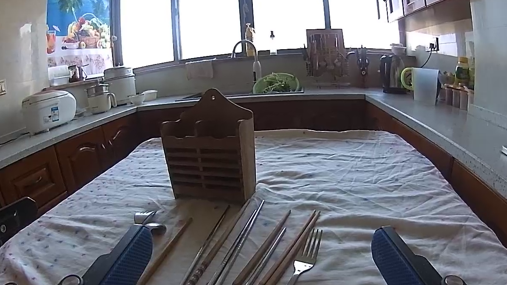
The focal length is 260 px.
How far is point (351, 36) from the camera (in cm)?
188.9
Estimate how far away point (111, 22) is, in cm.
205.2
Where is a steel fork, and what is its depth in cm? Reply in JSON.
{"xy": [306, 258], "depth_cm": 28.6}
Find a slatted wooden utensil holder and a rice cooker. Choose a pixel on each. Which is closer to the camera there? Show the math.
Slatted wooden utensil holder: at (209, 151), depth ≈ 40.6 cm
Rice cooker: at (44, 109), depth ≈ 101.9 cm
Depths: 40.6 < 101.9
Closer to the camera: slatted wooden utensil holder
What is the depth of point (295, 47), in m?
1.983
